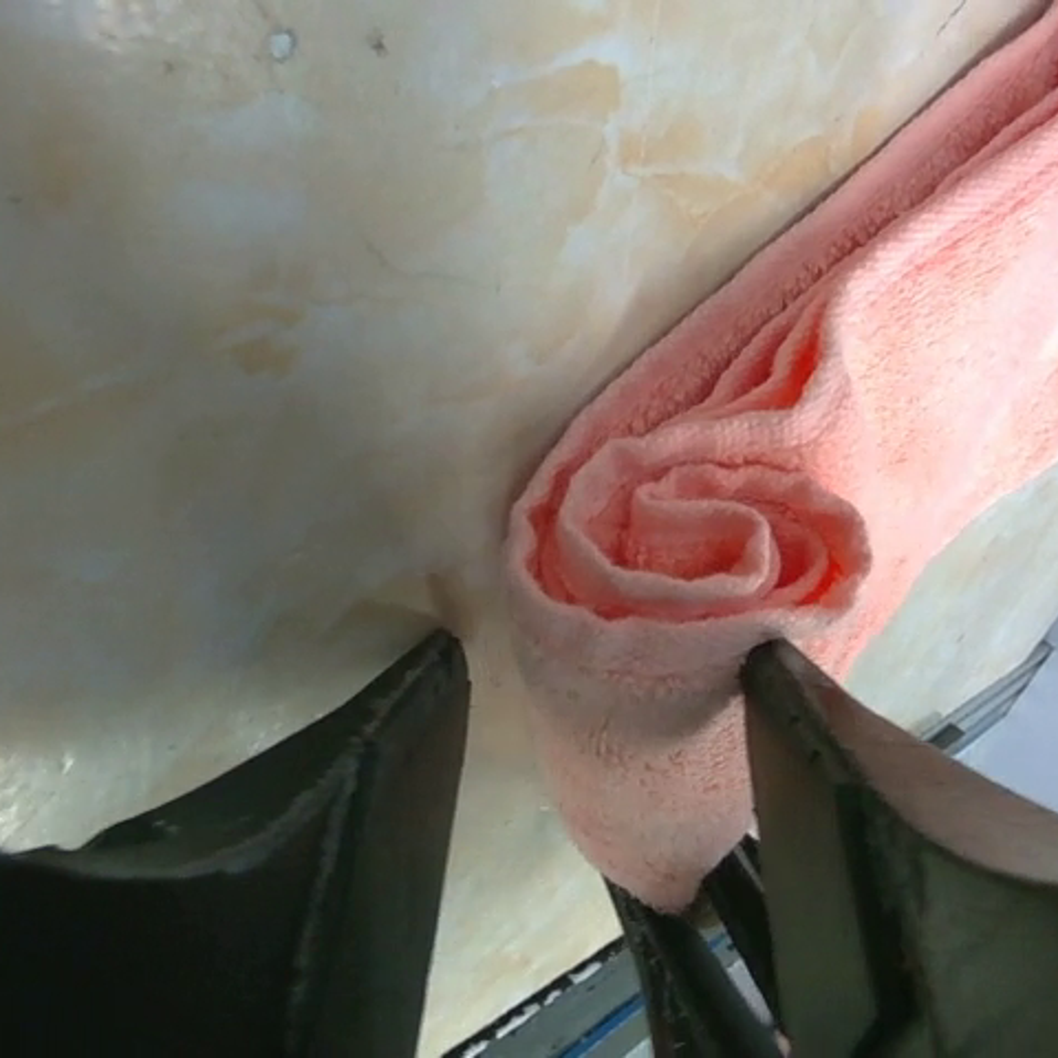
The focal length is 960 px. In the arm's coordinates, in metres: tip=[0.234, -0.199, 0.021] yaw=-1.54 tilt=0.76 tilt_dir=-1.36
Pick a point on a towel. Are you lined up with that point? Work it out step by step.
Towel: pixel (884, 375)
Where the gripper would land if lowered straight down: (599, 652)
Offset right in the picture ≈ 0.063 m
Offset up in the picture ≈ 0.025 m
Picture right, in the arm's axes = (cos(yaw), sin(yaw)) = (cos(-1.54), sin(-1.54)) = (0.031, -1.000)
Picture up, in the arm's axes = (-sin(yaw), cos(yaw)) = (1.000, 0.031)
Move = offset right × picture right + offset up × picture up = 0.063 × (0.031, -1.000) + 0.025 × (1.000, 0.031) = (0.027, -0.062) m
Target = tip + move = (0.234, -0.199) + (0.027, -0.062) = (0.261, -0.261) m
Length of the move = √(0.027² + (-0.062)²) = 0.068 m
Lined up (within 0.02 m)? 0.068 ≥ 0.02, so no
